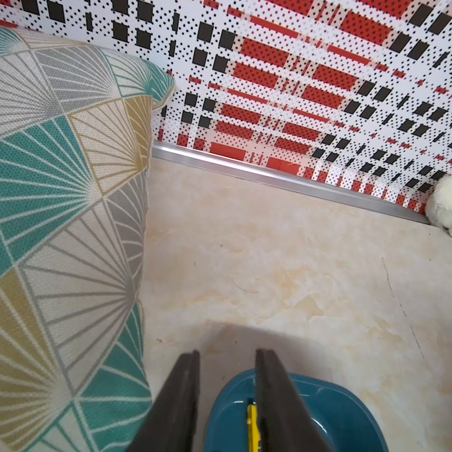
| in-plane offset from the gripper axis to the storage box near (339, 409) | right: 112 millimeters / down: 202 millimeters |
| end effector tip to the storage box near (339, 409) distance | 252 millimeters |
